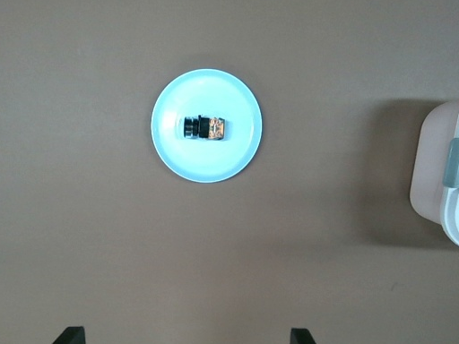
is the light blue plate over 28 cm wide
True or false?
False.
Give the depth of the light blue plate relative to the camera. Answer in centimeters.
58.0 cm.
